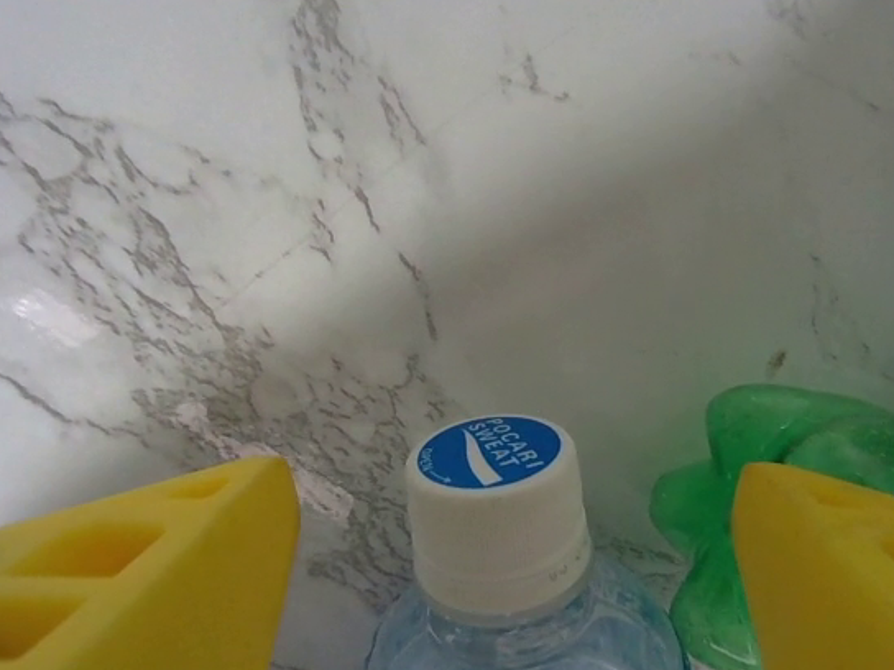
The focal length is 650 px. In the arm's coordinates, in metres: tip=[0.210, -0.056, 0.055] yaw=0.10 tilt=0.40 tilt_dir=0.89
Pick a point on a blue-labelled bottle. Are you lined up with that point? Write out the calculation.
Blue-labelled bottle: at (513, 605)
Spot straight below the gripper: (504, 471)
Offset right in the picture: about 0.000 m
Offset up in the picture: about -0.020 m
Picture right, in the arm's axes = (cos(yaw), sin(yaw)) = (cos(0.10), sin(0.10)) = (0.995, 0.100)
Picture up, in the arm's axes = (-sin(yaw), cos(yaw)) = (-0.100, 0.995)
Move = offset right * picture right + offset up * picture up = 0.000 * (0.995, 0.100) + (-0.020) * (-0.100, 0.995) = (0.002, -0.020) m
Target = tip + move = (0.210, -0.056) + (0.002, -0.020) = (0.212, -0.076) m
Distance to move = sqrt(0.002^2 + (-0.020)^2) = 0.02010 m
Lined up (within 0.02 m)? 0.02010 >= 0.02, so no
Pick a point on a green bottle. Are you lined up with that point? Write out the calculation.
Green bottle: at (852, 440)
Spot straight below the gripper: (504, 471)
Offset right in the picture: about 0.067 m
Offset up in the picture: about -0.004 m
Picture right, in the arm's axes = (cos(yaw), sin(yaw)) = (cos(0.10), sin(0.10)) = (0.995, 0.100)
Picture up, in the arm's axes = (-sin(yaw), cos(yaw)) = (-0.100, 0.995)
Move = offset right * picture right + offset up * picture up = 0.067 * (0.995, 0.100) + (-0.004) * (-0.100, 0.995) = (0.067, 0.003) m
Target = tip + move = (0.210, -0.056) + (0.067, 0.003) = (0.277, -0.053) m
Distance to move = sqrt(0.067^2 + 0.003^2) = 0.067 m
Lined up (within 0.02 m)? 0.067 >= 0.02, so no
